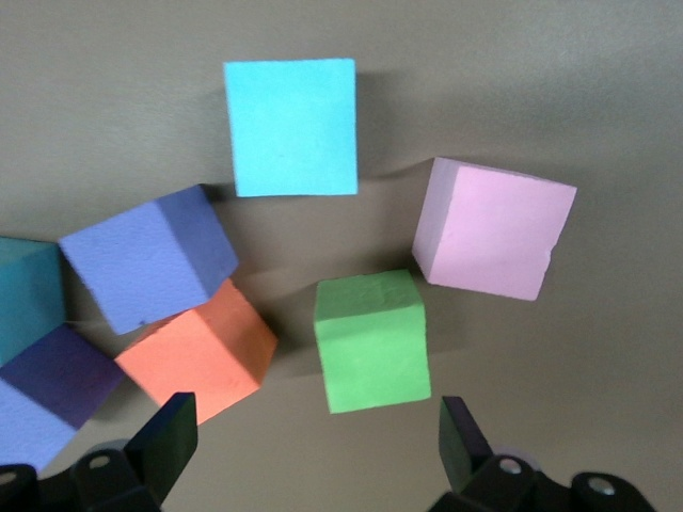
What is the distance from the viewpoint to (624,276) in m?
0.276

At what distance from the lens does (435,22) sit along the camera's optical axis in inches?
9.08

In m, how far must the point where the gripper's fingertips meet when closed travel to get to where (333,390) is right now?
0.074

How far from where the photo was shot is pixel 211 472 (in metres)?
0.333

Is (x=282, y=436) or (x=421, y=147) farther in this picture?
(x=282, y=436)

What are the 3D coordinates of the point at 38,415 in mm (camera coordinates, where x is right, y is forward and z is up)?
(-182, 245, -92)

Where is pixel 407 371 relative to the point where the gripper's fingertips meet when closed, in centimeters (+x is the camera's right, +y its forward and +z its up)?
(4.6, 7.0, -0.1)

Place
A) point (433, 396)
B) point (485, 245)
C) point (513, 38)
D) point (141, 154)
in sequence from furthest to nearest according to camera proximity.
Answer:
point (433, 396)
point (141, 154)
point (513, 38)
point (485, 245)

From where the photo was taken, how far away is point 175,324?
0.228m

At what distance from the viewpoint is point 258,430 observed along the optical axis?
0.320m

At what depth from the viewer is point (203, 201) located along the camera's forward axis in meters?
0.257

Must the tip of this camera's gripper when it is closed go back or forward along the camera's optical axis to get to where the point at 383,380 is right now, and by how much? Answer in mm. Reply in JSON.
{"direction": "forward", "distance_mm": 72}

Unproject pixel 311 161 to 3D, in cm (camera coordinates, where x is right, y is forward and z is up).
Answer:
(-1.6, 19.9, 4.8)

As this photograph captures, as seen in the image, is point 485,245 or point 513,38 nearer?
point 485,245

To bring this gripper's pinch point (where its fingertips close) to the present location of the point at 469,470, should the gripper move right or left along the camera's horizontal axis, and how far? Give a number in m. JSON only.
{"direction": "right", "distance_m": 0.046}

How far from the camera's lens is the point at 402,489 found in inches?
13.22

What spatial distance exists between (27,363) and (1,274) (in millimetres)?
60

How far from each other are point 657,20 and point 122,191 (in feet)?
1.084

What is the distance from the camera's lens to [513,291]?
0.713 feet

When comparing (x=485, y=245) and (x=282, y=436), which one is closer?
(x=485, y=245)

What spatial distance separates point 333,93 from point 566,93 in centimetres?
14.6

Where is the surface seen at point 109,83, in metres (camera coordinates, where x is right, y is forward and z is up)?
(-0.140, 0.243, 0.105)

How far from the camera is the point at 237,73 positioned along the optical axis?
187 mm

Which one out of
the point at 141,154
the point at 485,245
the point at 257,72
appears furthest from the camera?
the point at 141,154

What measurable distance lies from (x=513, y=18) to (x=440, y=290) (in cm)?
16.7

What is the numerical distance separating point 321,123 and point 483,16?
12.0 centimetres

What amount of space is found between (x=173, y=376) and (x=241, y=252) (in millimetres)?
87
